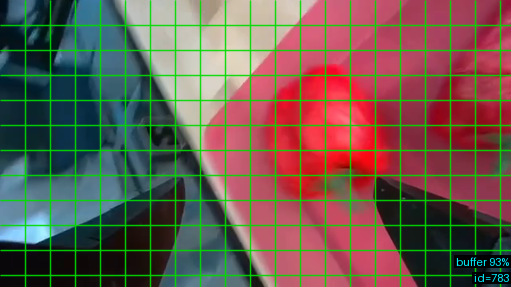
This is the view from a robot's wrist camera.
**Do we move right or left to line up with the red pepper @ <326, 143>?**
My answer: right.

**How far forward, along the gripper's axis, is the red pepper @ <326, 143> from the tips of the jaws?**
Approximately 45 millimeters.

